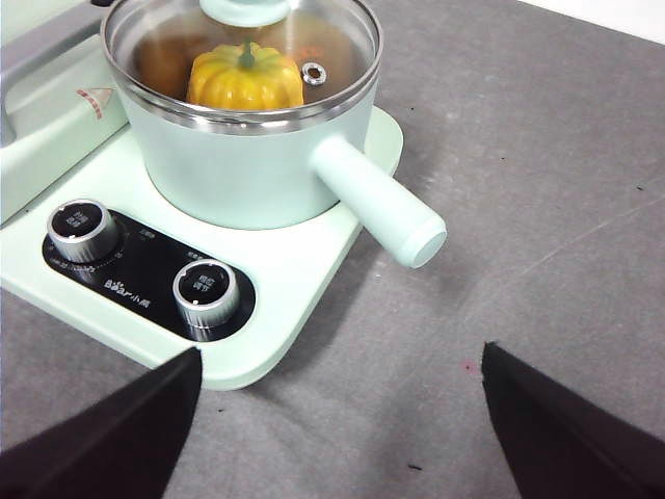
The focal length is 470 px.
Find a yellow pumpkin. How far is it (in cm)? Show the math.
Pixel: (246, 76)
Edge pixels: (190, 75), (300, 75)
Apparent size = 300 - 190 = 110 px
Real size ~ 7.3 cm
Depth = focal length * real size / apparent size = 470 * 7.3 / 110 = 31.2 cm
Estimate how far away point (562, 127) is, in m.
0.48
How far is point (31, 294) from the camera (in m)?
0.26
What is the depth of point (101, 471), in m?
0.08
